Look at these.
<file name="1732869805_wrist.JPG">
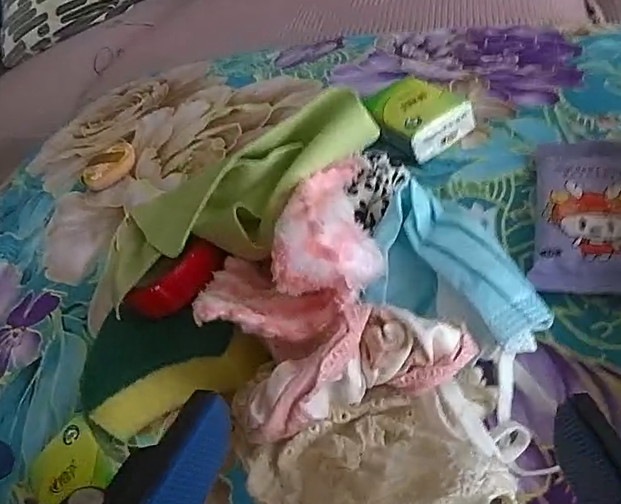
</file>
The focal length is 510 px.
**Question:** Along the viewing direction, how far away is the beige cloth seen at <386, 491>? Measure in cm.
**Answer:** 11.9

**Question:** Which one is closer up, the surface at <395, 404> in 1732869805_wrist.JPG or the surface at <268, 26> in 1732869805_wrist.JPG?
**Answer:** surface at <395, 404> in 1732869805_wrist.JPG

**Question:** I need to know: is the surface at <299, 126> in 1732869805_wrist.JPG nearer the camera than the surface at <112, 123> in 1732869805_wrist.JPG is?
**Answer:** Yes.

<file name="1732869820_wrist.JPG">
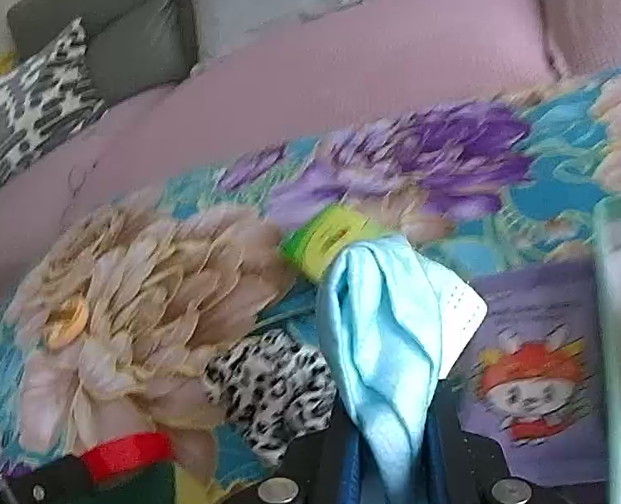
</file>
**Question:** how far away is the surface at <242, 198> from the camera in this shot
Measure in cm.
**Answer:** 42.8

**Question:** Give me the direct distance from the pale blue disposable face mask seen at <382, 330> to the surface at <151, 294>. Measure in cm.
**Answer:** 30.7

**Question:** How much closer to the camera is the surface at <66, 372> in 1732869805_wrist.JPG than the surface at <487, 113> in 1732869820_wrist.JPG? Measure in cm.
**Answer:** 7.8

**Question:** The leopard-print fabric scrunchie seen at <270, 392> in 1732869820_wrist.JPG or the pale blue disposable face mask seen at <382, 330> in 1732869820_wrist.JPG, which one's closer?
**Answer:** pale blue disposable face mask

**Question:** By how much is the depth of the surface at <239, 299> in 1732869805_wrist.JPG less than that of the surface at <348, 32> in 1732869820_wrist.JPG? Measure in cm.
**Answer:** 46.8

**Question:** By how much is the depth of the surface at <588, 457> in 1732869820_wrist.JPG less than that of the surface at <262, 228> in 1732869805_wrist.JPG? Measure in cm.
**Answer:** 5.7

